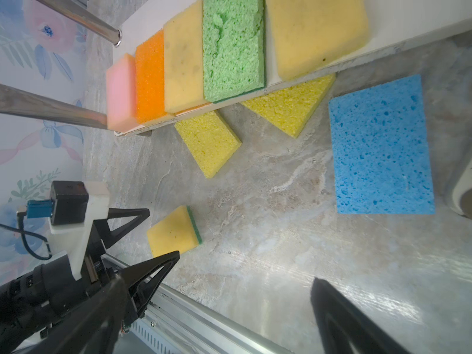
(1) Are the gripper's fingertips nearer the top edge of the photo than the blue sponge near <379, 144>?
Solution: No.
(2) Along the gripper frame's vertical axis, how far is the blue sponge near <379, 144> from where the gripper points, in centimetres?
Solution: 2.6cm up.
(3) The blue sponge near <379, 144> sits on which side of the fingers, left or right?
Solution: Right.
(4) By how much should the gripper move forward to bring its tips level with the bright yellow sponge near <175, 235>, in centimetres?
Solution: About 20.9cm.
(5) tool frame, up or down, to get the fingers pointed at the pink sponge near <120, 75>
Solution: Up.
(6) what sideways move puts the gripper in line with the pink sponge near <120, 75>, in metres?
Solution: 0.170m left.
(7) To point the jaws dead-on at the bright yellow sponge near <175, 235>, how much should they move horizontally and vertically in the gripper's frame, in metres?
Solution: 0.084m left / 0.156m down.
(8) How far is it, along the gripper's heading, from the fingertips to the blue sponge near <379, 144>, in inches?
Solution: About 5.2in.
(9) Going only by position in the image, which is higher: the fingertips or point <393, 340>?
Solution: The fingertips.
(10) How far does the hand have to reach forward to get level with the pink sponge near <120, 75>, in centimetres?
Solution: About 29.9cm.
